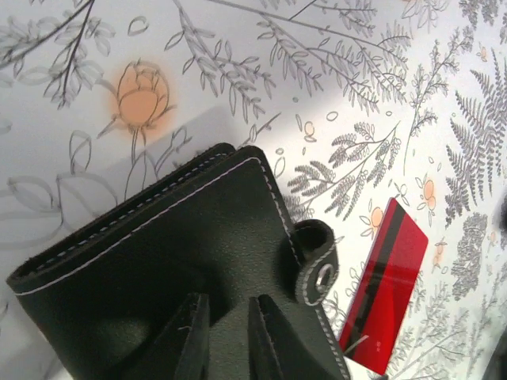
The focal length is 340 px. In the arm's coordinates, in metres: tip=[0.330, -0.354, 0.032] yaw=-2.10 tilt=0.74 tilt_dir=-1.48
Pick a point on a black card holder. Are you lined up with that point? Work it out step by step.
Black card holder: pixel (201, 237)
Spot straight below the gripper: (217, 306)
Error right in the picture ≈ -0.005 m
Error up in the picture ≈ 0.020 m
Picture right, in the arm's axes = (cos(yaw), sin(yaw)) = (cos(-2.10), sin(-2.10)) = (-0.505, -0.863)
Picture up, in the arm's axes = (-sin(yaw), cos(yaw)) = (0.863, -0.505)
Move = error right · picture right + error up · picture up = -0.005 · (-0.505, -0.863) + 0.020 · (0.863, -0.505) = (0.020, -0.006) m
Target = tip + move = (0.330, -0.354) + (0.020, -0.006) = (0.350, -0.360) m
Distance to move = √(0.020² + (-0.006)²) = 0.021 m
Lined up (within 0.02 m)? 0.021 ≥ 0.02, so no
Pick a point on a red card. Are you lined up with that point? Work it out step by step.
Red card: pixel (376, 312)
Spot straight below the gripper: (217, 306)
Error right in the picture ≈ 0.113 m
Error up in the picture ≈ -0.035 m
Picture right, in the arm's axes = (cos(yaw), sin(yaw)) = (cos(-2.10), sin(-2.10)) = (-0.505, -0.863)
Picture up, in the arm's axes = (-sin(yaw), cos(yaw)) = (0.863, -0.505)
Move = error right · picture right + error up · picture up = 0.113 · (-0.505, -0.863) + (-0.035) · (0.863, -0.505) = (-0.087, -0.080) m
Target = tip + move = (0.330, -0.354) + (-0.087, -0.080) = (0.243, -0.434) m
Distance to move = √((-0.087)² + (-0.080)²) = 0.118 m
Lined up (within 0.02 m)? 0.118 ≥ 0.02, so no
